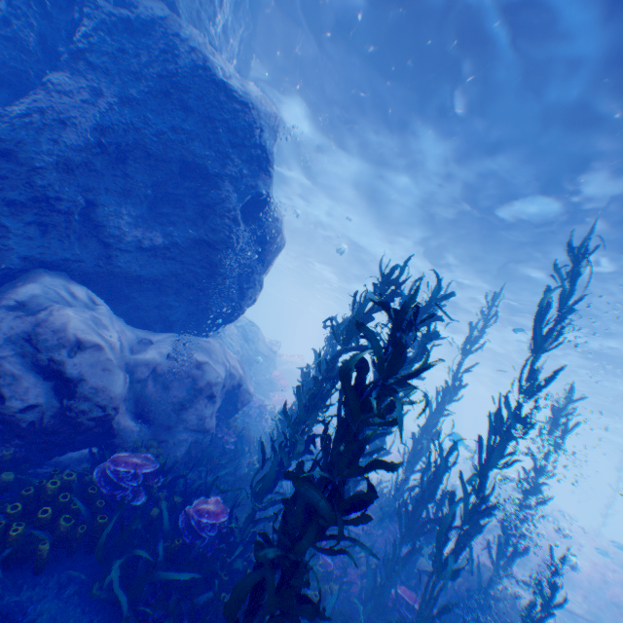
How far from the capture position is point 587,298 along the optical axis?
14383mm

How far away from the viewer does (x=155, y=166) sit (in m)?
7.56

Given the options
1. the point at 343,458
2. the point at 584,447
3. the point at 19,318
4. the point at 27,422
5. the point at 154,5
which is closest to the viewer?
the point at 343,458

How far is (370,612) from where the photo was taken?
5898mm

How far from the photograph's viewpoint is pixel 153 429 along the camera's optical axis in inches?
277

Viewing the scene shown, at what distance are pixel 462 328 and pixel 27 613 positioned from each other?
2965 cm

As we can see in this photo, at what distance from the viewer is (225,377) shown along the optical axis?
8727 mm

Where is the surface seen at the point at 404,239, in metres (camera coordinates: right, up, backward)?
(5.44, 4.19, -18.23)

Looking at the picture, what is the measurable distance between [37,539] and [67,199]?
620 cm

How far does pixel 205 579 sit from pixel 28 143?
8.29m

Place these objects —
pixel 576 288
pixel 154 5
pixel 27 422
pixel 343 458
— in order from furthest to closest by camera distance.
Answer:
pixel 576 288, pixel 154 5, pixel 27 422, pixel 343 458

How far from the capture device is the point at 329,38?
9156mm

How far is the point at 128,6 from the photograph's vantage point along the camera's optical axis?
270 inches

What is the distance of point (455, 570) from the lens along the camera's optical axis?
485 centimetres

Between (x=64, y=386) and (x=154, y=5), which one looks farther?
(x=154, y=5)

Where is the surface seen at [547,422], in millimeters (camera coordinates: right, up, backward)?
(5627, -2657, -7426)

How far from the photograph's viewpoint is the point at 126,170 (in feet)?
23.9

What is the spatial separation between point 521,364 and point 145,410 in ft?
25.6

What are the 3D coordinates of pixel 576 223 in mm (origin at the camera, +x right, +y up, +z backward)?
(9154, 3040, -10750)

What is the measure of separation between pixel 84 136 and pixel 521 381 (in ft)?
31.4

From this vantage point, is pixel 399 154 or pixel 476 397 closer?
pixel 399 154

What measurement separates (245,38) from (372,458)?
13.6m

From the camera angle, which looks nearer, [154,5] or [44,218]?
[44,218]
